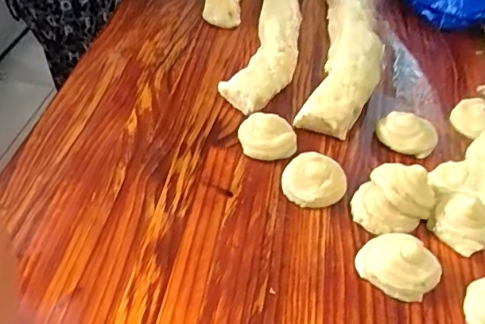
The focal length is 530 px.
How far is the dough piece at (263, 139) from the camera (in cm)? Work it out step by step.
Opposite edges: (237, 136), (296, 136)
Real span ~ 8.2 cm
Span in pixels = 296 - 237 = 59 px
Depth = focal length * real span / span in pixels = 530 * 8.2 / 59 = 73.7 cm
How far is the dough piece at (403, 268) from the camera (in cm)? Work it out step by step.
Opposite edges: (366, 243), (434, 288)
Real span ~ 9.0 cm
Span in pixels = sqrt((434 - 366)**2 + (288 - 243)**2) = 82 px
Depth = focal length * real span / span in pixels = 530 * 9.0 / 82 = 58.2 cm
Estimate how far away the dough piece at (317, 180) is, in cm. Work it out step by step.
Opposite edges: (280, 181), (346, 181)
Real span ~ 8.4 cm
Span in pixels = 346 - 280 = 66 px
Depth = focal length * real span / span in pixels = 530 * 8.4 / 66 = 67.5 cm
